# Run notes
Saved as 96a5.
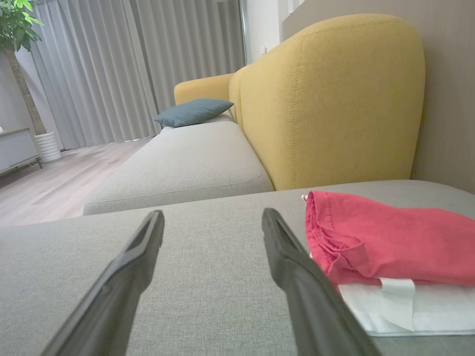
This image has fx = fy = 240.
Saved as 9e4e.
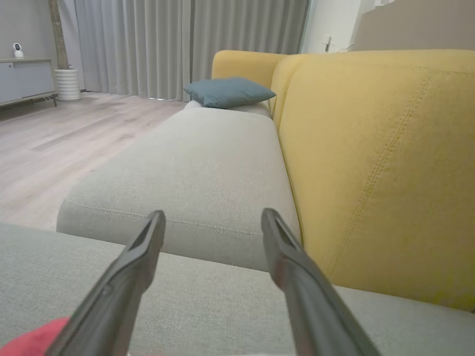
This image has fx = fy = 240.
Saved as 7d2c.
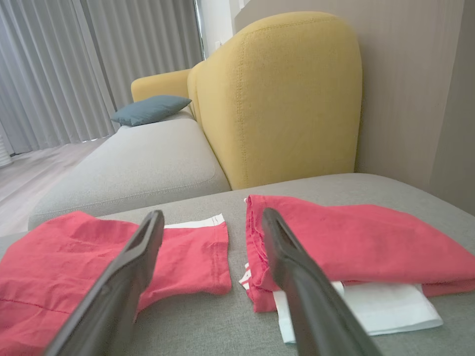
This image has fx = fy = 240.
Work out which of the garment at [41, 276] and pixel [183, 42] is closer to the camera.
the garment at [41, 276]

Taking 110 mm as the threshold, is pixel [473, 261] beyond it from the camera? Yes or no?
yes

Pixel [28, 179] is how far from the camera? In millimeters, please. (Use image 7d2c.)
2009 mm

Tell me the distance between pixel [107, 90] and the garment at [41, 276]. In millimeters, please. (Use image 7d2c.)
3771 mm

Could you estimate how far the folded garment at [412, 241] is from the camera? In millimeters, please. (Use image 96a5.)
245 mm

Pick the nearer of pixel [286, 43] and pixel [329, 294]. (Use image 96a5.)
pixel [329, 294]

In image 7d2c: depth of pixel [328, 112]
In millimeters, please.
571 mm

